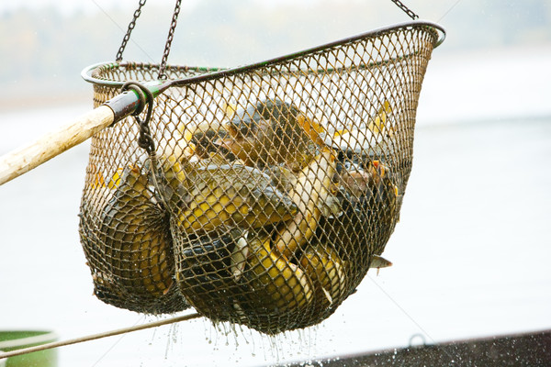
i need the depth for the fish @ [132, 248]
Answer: roughly 204.5 centimeters
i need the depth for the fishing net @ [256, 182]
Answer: roughly 192.3 centimeters
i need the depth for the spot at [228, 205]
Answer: roughly 191.6 centimeters
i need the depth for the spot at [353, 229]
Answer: roughly 202.2 centimeters
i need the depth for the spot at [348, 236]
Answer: roughly 202.8 centimeters
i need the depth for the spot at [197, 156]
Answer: roughly 197.5 centimeters
